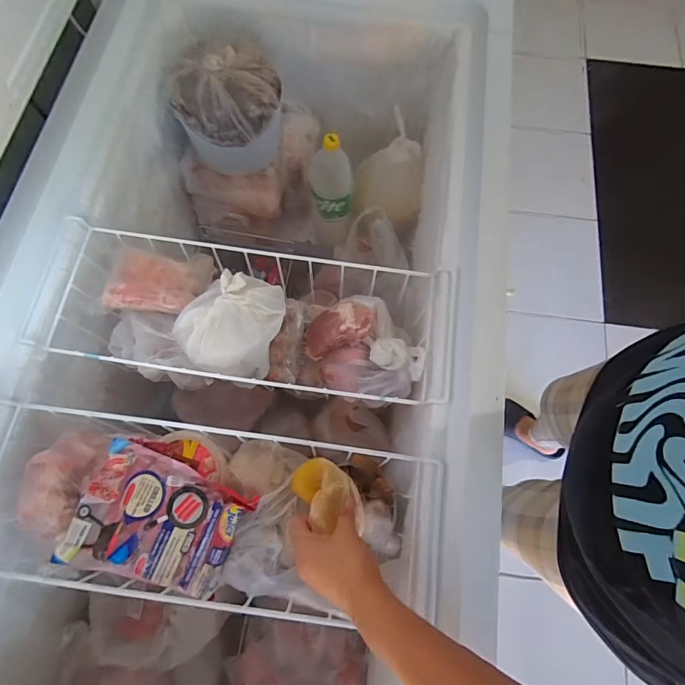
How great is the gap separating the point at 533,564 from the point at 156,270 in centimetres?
69.0

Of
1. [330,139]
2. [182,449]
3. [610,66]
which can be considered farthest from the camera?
[610,66]

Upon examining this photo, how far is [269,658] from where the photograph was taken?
2.405ft

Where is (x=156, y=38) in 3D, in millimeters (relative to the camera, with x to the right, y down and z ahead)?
(-345, -565, 784)

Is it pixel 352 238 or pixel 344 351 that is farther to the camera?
pixel 352 238

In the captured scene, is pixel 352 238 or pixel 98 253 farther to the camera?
pixel 352 238

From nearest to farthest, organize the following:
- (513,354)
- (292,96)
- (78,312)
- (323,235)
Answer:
(78,312)
(292,96)
(323,235)
(513,354)

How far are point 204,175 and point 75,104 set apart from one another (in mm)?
242

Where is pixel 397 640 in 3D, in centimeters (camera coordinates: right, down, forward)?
(4.7, 25.4, 36.0)

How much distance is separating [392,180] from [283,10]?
1.157ft

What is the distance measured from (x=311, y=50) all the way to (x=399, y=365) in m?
0.647

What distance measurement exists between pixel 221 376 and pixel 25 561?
0.342m

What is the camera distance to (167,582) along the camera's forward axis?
20.22 inches

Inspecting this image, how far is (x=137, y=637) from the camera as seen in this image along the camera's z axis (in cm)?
71.9

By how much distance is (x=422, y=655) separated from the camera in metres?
0.348

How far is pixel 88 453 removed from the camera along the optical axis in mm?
562

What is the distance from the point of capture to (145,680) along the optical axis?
70.5 centimetres

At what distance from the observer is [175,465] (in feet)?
1.773

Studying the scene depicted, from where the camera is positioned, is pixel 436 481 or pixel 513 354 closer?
pixel 436 481

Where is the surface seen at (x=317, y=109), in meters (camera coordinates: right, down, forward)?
(-0.055, -0.518, 0.939)

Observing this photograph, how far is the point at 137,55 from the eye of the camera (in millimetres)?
790

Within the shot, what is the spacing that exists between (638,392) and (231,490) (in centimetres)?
45.8

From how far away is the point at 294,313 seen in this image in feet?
2.310
